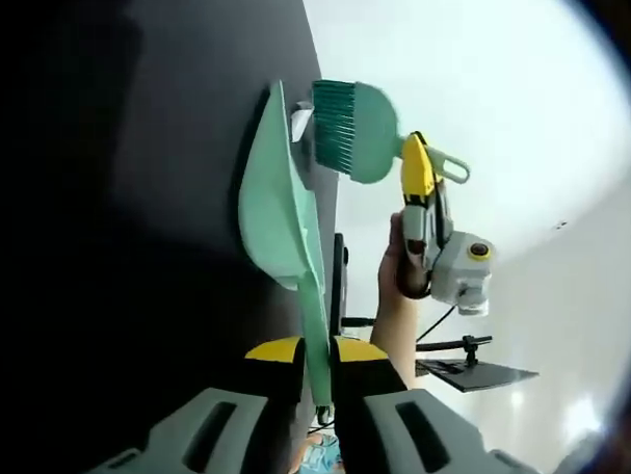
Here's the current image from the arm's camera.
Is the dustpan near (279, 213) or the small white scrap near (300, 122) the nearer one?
the dustpan
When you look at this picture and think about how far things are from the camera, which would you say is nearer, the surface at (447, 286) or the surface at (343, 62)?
the surface at (447, 286)
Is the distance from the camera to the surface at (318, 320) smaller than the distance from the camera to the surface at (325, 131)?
yes
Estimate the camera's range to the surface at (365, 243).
1.321 m
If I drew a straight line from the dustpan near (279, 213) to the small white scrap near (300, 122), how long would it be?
0.140 m
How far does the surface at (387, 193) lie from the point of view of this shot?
0.809 m
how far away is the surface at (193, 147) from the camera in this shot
0.069 m
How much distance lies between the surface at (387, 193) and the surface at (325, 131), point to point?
0.624 m
